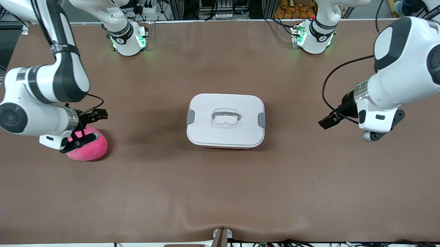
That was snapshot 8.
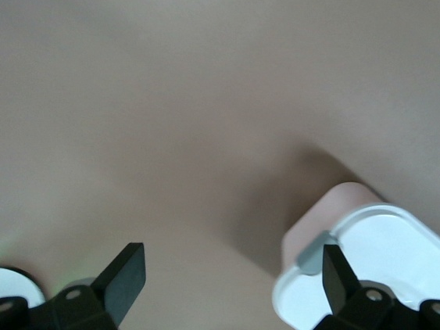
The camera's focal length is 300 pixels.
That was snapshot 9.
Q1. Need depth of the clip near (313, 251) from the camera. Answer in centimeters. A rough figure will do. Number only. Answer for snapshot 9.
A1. 40

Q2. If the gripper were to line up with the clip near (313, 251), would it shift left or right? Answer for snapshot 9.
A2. right

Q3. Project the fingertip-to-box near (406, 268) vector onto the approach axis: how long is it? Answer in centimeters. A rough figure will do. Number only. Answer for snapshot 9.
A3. 24

